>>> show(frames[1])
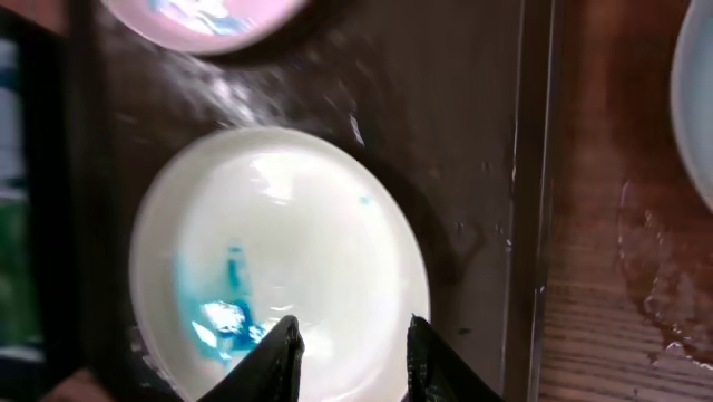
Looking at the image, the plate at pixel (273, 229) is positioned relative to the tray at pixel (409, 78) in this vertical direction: down.
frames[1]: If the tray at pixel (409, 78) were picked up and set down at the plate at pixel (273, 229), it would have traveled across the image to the left.
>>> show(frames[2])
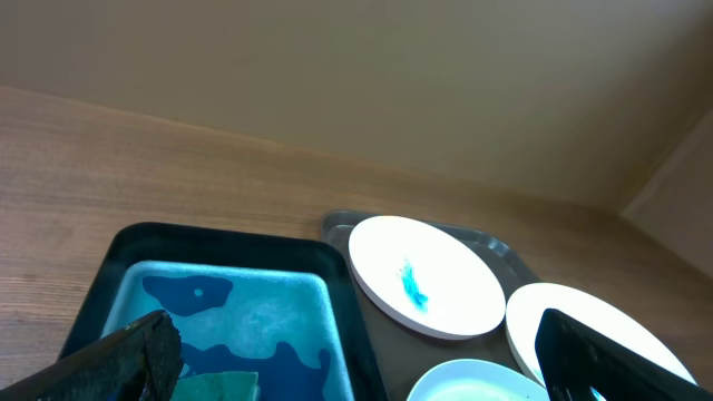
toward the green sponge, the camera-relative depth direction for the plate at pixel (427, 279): closer
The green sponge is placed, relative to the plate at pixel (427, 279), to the left in this shot.
